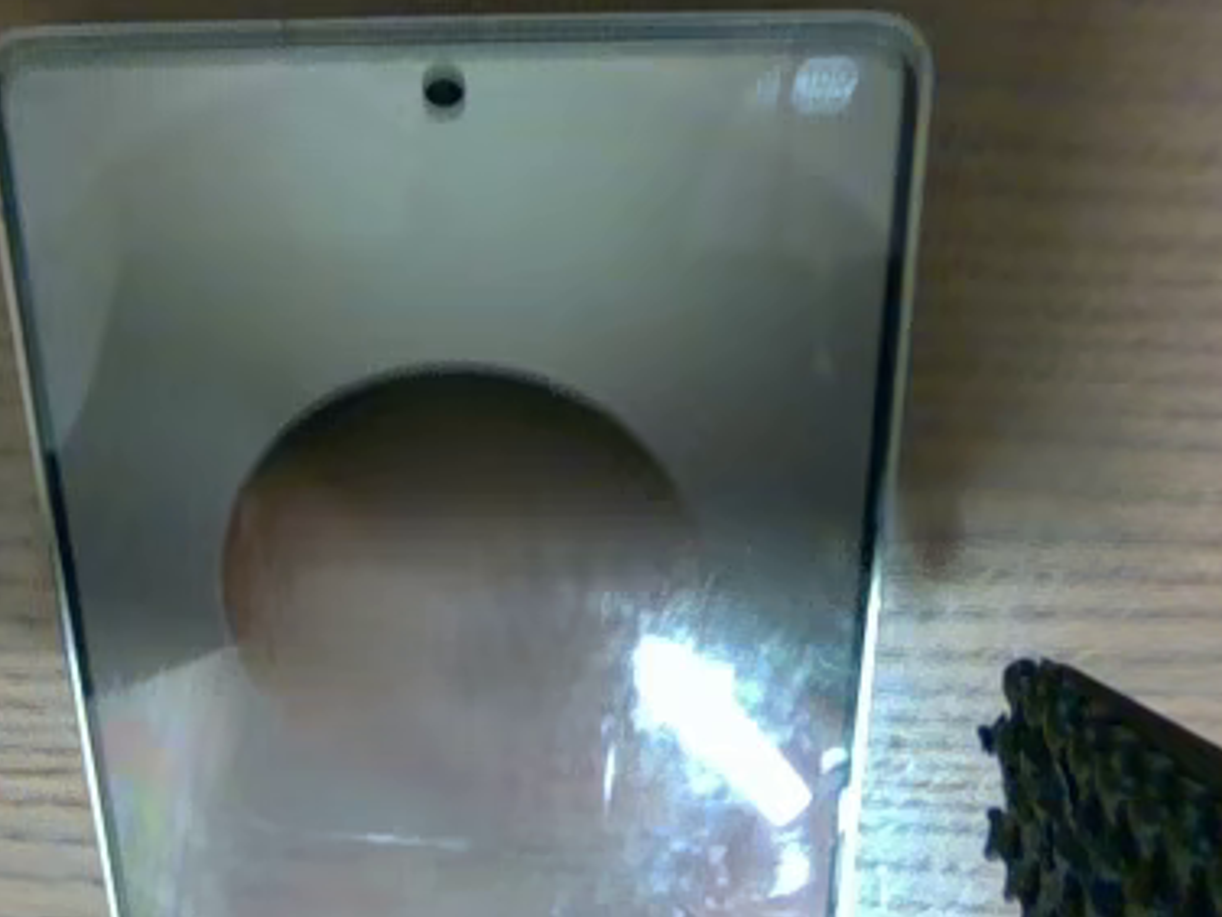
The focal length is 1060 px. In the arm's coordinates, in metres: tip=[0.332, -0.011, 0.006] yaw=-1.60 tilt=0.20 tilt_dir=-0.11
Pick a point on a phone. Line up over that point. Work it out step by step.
Phone: at (446, 476)
Where the gripper would land: (493, 664)
Gap right in the picture ≈ -0.005 m
Gap up in the picture ≈ 0.021 m
Picture right, in the arm's axes = (cos(yaw), sin(yaw)) = (cos(-1.60), sin(-1.60)) = (-0.029, -1.000)
Picture up, in the arm's axes = (-sin(yaw), cos(yaw)) = (1.000, -0.029)
Move = gap right × picture right + gap up × picture up = -0.005 × (-0.029, -1.000) + 0.021 × (1.000, -0.029) = (0.021, 0.004) m
Target = tip + move = (0.332, -0.011) + (0.021, 0.004) = (0.353, -0.007) m
Length of the move = √(0.021² + 0.004²) = 0.021 m
Lined up to begin with (within 0.02 m)? 0.021 ≥ 0.02, so no
